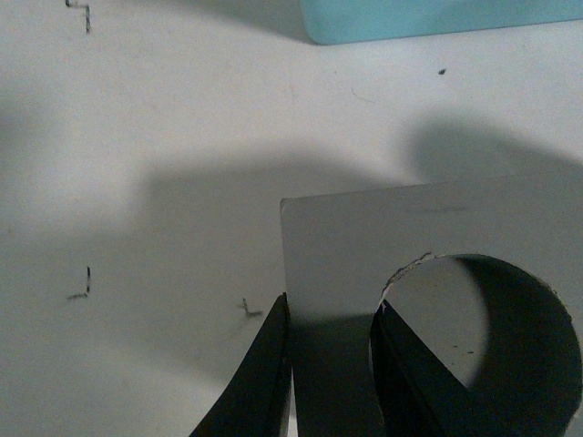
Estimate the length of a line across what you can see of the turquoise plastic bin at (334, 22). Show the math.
Actual size ≈ 12.6 cm
Edge pixels: (304, 22), (547, 22)
Apparent size = 547 - 304 = 243 px
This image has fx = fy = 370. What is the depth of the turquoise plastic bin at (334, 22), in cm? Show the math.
Depth = focal length * actual size / apparent size = 370 * 12.6 / 243 = 19.2 cm
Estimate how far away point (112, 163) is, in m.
0.198
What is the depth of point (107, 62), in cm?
20.8
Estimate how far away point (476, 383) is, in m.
0.102
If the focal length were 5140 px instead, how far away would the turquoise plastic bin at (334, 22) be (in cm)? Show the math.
Depth = focal length * actual size / apparent size = 5140 * 12.6 / 243 = 266.5 cm
